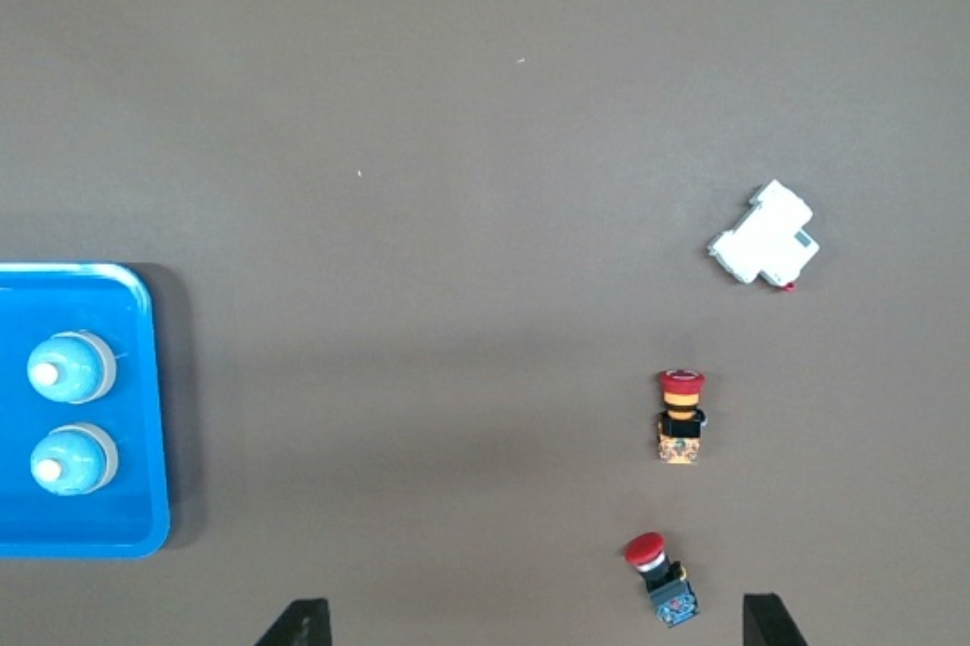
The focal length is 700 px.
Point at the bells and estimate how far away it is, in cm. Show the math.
Pixel: (69, 370)
Edges: (71, 332), (71, 404)
Span in pixels = 404 - 332 = 72 px
Real span ≈ 6.2 cm
Depth = focal length · real span / span in pixels = 700 · 6.2 / 72 = 60.3 cm
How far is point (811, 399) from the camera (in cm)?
61.9
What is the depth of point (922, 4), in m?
0.570
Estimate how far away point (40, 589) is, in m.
0.664
